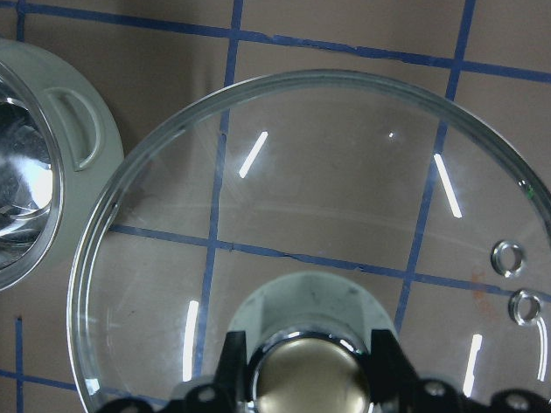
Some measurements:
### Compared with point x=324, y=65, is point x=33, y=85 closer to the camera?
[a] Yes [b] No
[a]

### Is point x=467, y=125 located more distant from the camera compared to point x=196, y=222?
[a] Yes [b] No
[b]

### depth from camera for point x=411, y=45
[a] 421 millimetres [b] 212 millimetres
[a]

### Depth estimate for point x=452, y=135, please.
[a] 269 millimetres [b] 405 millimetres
[b]

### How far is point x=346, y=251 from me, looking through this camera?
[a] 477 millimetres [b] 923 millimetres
[a]

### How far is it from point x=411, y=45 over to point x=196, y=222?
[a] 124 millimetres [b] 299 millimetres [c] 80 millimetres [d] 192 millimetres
[b]

